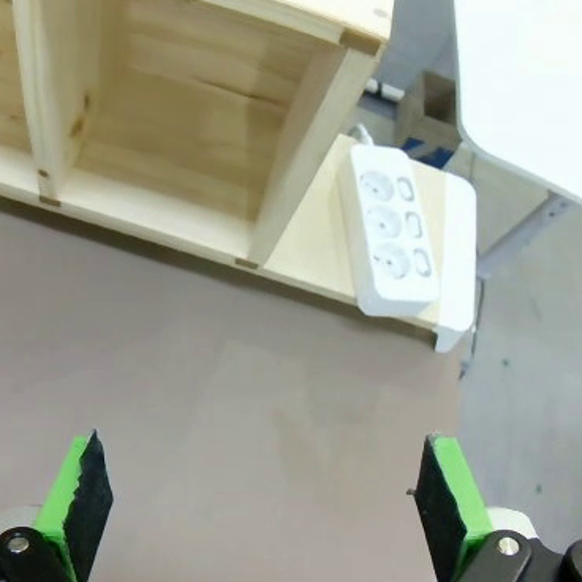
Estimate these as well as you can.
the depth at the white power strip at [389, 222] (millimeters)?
539
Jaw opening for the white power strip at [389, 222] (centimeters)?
7.9
